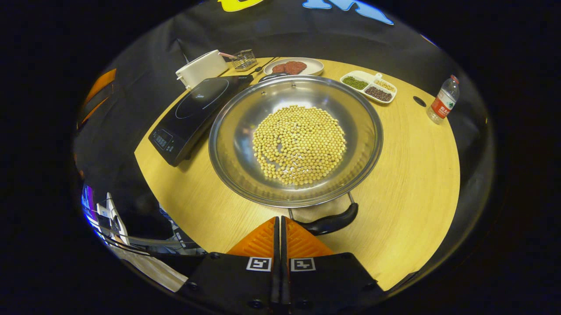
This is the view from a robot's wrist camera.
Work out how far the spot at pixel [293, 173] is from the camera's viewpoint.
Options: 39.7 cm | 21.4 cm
21.4 cm
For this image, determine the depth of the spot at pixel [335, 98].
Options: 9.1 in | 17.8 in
9.1 in
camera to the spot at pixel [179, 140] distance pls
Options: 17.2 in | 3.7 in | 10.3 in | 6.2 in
10.3 in
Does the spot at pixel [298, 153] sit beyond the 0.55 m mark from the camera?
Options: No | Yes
No
